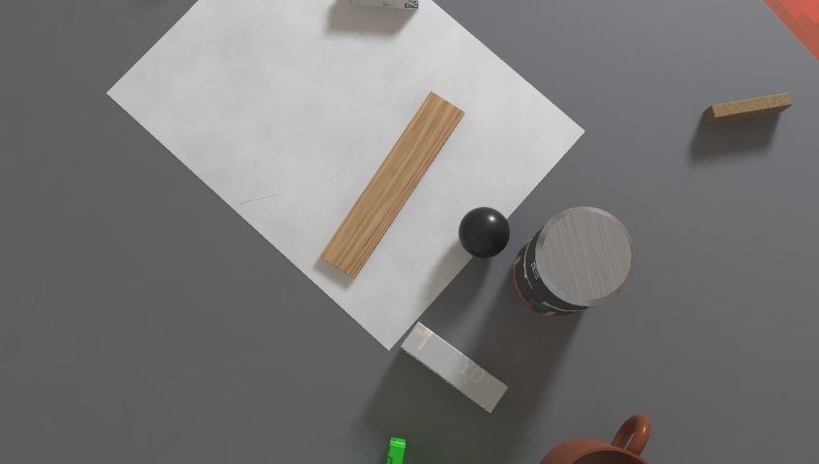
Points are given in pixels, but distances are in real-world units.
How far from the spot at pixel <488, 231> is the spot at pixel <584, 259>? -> 4.1 inches
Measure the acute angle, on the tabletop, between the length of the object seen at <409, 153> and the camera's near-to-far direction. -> 30 degrees
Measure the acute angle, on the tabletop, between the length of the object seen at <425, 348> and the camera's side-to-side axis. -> 36 degrees
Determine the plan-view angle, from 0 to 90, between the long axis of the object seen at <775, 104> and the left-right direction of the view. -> 10 degrees
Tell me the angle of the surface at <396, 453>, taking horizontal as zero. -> 0 degrees
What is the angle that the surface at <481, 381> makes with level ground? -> 0 degrees
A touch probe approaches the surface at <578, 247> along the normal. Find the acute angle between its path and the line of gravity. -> 0 degrees
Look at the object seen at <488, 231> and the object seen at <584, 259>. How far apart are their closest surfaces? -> 0.5 inches
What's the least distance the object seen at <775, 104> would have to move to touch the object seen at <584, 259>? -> 5.6 inches
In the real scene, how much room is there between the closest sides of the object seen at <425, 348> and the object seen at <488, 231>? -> 2.6 inches
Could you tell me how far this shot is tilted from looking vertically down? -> 9 degrees
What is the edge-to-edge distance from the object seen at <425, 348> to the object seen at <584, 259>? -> 2.4 inches
